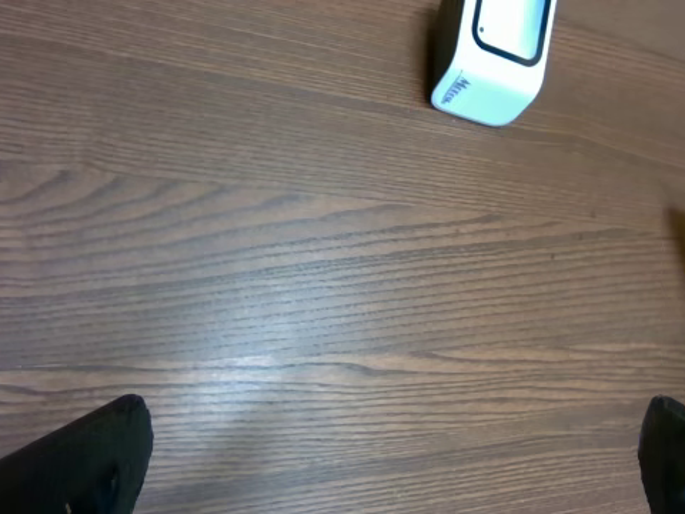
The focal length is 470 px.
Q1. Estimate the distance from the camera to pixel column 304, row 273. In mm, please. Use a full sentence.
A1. The scene depth at pixel column 304, row 273 is 336 millimeters.

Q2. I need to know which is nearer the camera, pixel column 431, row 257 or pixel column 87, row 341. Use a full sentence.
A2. In the comparison between pixel column 431, row 257 and pixel column 87, row 341, the closer to the camera is pixel column 87, row 341.

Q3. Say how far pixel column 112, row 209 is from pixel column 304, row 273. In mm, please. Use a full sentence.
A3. The estimated distance from pixel column 304, row 273 to pixel column 112, row 209 is 129 millimeters.

